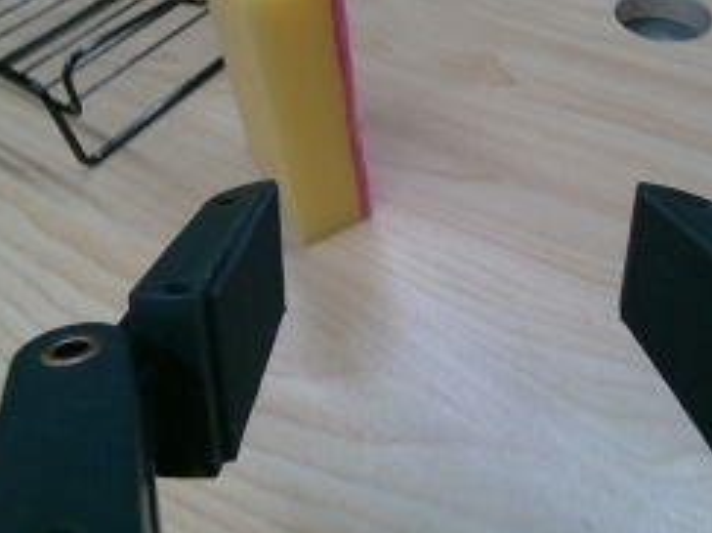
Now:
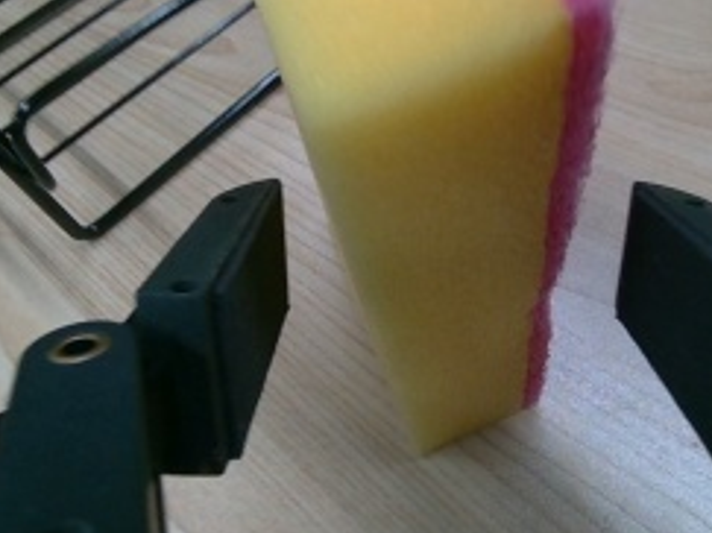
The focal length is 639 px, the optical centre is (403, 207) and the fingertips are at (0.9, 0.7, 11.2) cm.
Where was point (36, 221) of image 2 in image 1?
[49, 160]
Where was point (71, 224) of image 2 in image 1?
[80, 153]
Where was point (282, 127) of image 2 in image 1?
[217, 100]
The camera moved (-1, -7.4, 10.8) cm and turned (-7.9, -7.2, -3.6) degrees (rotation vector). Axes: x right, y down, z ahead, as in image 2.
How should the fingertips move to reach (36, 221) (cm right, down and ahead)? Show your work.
Match in image 1: (49, 160)
Lens distortion: small
Without the rotation = (49, 160) rotated by (7.9, 7.2, 3.6) degrees = (148, 56)
Shift in y = 56 - 221 = -165 px
Pixels from centre = 56 - 207 = -151 px
Depth = (focal length × move down - pixels from centre × move ahead) / shift = (639 × (-7.4) - (-151) × 10.8) / (-165) = (-4728.6 - (-1630.8)) / (-165) = -3097.8 / (-165) = 18.8 cm
Right of the camera = (x - centre x) × depth / focal length = (36 - 403) × 18.8 / 639 = -10.8 cm
Down from the camera = (y - centre y) × depth / focal length = (221 - 207) × 18.8 / 639 = 0.4 cm
From the fingertips = (right, down, depth) - fingertips = (-10.8, 0.4, 18.8) - (0.9, 0.7, 11.2) = (-11.7, -0.3, 7.6) cm
If I closed now, would that point be between the fingertips? no
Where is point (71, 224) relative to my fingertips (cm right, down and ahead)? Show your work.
Match in image 1: (80, 153)
Lens distortion: small
Without the rotation = (80, 153) rotated by (7.9, 7.2, 3.6) degrees = (176, 51)
Shift in y = 51 - 224 = -173 px
Pixels from centre = 51 - 207 = -156 px
Depth = (focal length × move down - pixels from centre × move ahead) / shift = (639 × (-7.4) - (-156) × 10.8) / (-173) = (-4728.6 - (-1684.8)) / (-173) = -3043.8 / (-173) = 17.6 cm
Right of the camera = (x - centre x) × depth / focal length = (71 - 403) × 17.6 / 639 = -9.1 cm
Down from the camera = (y - centre y) × depth / focal length = (224 - 207) × 17.6 / 639 = 0.5 cm
From the fingertips = (right, down, depth) - fingertips = (-9.1, 0.5, 17.6) - (0.9, 0.7, 11.2) = (-10.0, -0.2, 6.4) cm
If I closed now, would that point be between the fingertips? no
